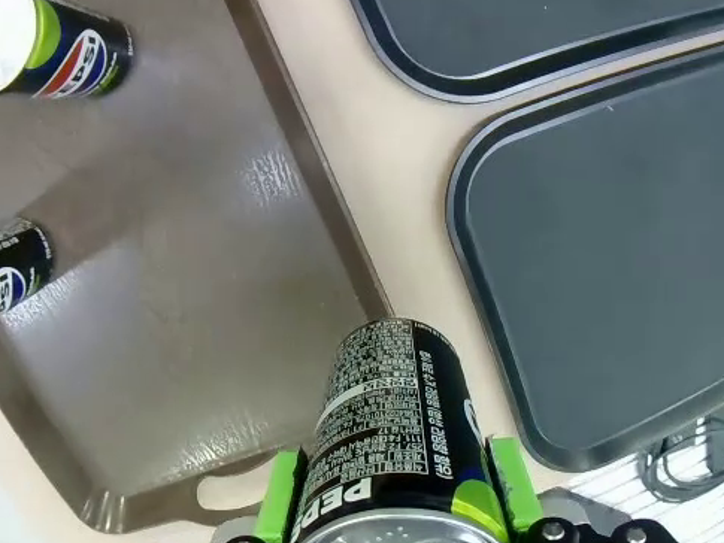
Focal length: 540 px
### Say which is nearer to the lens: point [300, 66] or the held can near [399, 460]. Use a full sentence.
Between point [300, 66] and the held can near [399, 460], the one more in the foreground is the held can near [399, 460].

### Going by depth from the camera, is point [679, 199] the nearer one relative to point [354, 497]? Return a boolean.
False

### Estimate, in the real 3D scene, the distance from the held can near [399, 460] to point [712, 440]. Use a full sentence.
The distance separating the held can near [399, 460] and point [712, 440] is roughly 63.0 centimeters.

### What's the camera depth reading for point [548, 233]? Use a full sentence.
Seen from the camera, point [548, 233] lies at a depth of 32.3 centimeters.

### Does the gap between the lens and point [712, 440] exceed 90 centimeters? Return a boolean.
False

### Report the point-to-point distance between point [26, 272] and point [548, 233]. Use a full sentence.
The straight-line distance between point [26, 272] and point [548, 233] is 31.7 centimeters.

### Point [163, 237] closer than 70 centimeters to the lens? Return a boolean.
True

